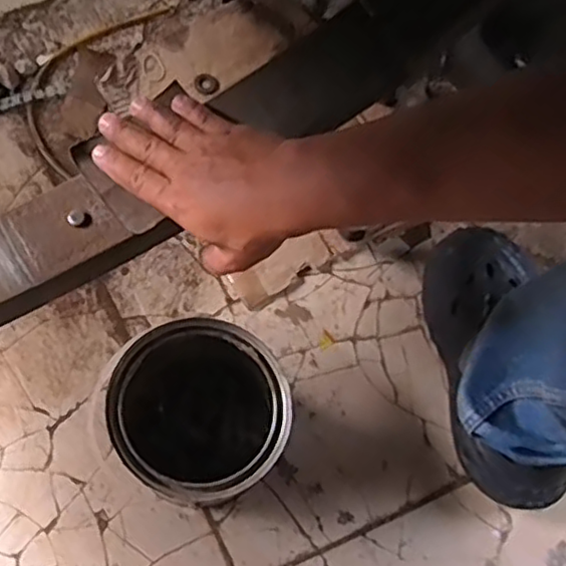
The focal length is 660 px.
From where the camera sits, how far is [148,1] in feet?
2.76

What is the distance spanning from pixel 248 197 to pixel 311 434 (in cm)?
34.7

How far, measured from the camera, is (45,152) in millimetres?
762

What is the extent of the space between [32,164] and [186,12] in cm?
27.1

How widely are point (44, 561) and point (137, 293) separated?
11.88 inches

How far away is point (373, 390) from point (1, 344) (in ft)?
1.33

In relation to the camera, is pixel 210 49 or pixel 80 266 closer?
pixel 80 266

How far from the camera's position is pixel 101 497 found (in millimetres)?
641

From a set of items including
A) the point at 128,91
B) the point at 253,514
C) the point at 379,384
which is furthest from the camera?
the point at 128,91

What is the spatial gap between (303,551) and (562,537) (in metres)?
0.25

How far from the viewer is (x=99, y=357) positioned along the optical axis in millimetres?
692

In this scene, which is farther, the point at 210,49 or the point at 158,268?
the point at 210,49

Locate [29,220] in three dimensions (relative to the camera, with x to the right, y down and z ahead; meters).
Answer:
(-0.184, -0.046, 0.463)

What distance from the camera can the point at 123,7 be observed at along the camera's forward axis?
83.7 centimetres

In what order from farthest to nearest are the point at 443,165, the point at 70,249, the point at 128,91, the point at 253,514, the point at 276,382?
the point at 128,91
the point at 253,514
the point at 276,382
the point at 70,249
the point at 443,165

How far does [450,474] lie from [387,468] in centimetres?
6.0

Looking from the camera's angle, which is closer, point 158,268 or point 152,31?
point 158,268

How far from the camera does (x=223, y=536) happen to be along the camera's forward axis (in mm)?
641

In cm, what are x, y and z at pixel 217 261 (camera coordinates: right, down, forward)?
(-4.9, -1.5, 47.9)

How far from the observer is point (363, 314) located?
2.459 ft

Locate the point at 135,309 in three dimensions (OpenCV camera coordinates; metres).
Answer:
(-0.164, 0.030, 0.716)

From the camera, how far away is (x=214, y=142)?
0.46 m

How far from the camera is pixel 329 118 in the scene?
1.693 feet
